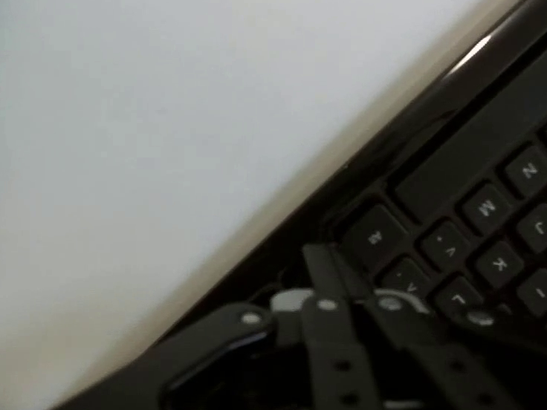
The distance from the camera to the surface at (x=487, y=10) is 198 mm.
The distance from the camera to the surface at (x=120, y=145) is 180 mm.
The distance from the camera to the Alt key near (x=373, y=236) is 194 mm.
